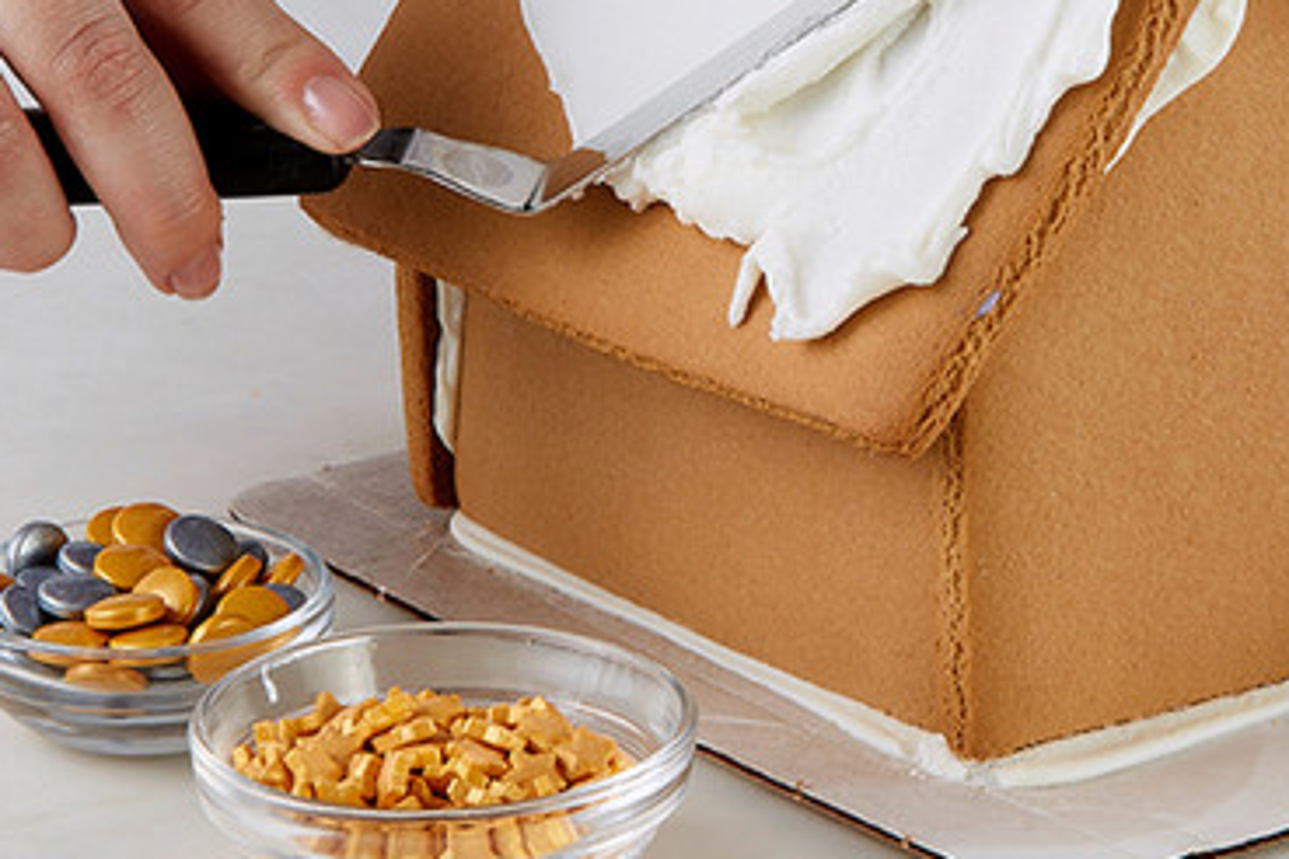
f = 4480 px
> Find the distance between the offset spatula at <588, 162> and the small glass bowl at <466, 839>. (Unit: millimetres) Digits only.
145
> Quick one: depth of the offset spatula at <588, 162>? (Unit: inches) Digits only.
31.8
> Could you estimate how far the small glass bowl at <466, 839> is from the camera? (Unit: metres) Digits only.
0.714
